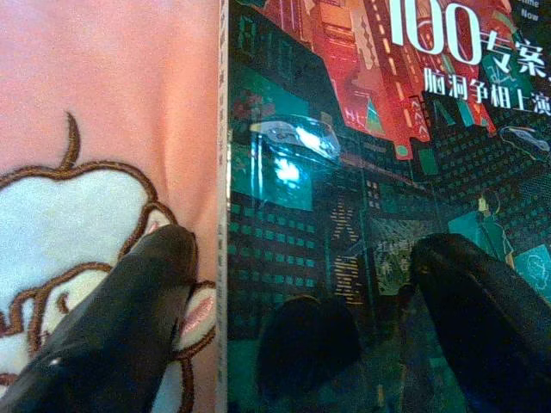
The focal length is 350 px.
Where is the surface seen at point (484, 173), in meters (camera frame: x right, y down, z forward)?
(0.074, -0.012, 0.125)

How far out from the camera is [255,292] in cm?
8.5

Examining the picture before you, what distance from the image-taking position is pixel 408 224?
10.8 centimetres

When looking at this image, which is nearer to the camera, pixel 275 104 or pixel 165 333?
pixel 165 333

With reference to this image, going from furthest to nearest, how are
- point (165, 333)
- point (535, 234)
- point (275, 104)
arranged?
point (535, 234) > point (275, 104) > point (165, 333)

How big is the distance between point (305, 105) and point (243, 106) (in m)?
0.019

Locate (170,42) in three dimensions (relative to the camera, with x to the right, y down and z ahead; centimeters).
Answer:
(-3.6, -5.6, 11.7)

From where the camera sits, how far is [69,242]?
0.092 m

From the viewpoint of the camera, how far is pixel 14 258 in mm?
86

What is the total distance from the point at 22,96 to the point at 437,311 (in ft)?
0.417

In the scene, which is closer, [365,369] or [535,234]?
[365,369]

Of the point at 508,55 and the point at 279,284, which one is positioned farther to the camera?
the point at 508,55

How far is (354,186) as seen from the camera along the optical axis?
10.4 cm

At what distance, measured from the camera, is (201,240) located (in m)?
0.100

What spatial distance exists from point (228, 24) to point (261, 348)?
0.087 m

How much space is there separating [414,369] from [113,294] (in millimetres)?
79

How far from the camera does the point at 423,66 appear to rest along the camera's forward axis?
12.5 cm

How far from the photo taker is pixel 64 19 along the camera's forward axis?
105 millimetres

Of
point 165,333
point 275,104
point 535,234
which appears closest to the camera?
point 165,333

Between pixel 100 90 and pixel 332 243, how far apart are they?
0.269 ft

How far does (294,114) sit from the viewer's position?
10.1 centimetres

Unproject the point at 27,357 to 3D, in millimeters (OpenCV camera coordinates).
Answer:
(-58, 35, 81)

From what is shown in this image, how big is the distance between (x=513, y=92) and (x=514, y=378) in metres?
0.127
